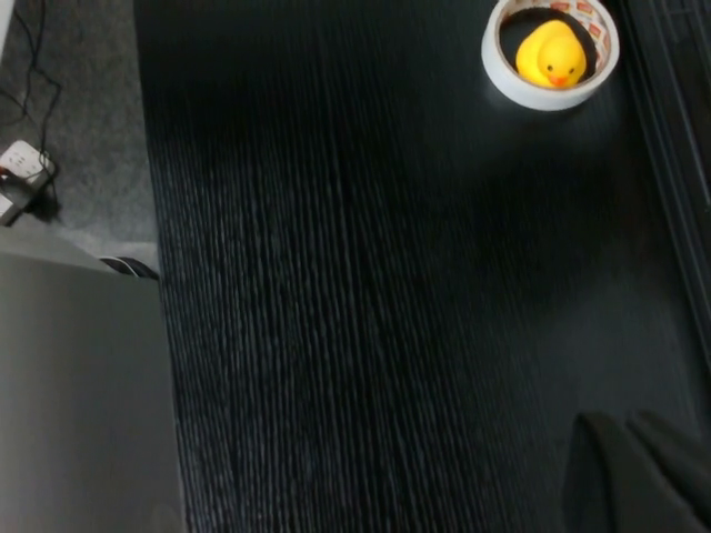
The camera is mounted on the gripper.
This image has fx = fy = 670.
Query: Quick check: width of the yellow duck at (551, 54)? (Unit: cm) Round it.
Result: That'd be about 5 cm.
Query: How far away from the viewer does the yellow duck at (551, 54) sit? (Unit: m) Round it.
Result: Approximately 0.45 m.
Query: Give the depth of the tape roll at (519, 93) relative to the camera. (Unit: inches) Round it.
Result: 19 in from the camera.
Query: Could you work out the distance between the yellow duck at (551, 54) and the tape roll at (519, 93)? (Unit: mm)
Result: About 34 mm.
